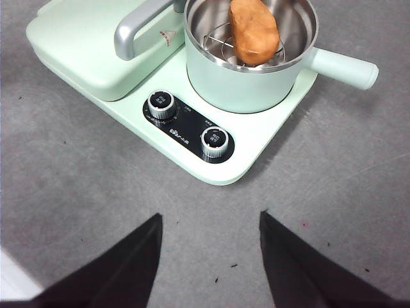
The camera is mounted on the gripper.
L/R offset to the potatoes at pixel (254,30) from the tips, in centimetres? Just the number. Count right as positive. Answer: 5.1
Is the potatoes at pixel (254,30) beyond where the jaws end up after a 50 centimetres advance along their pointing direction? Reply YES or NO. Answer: NO.
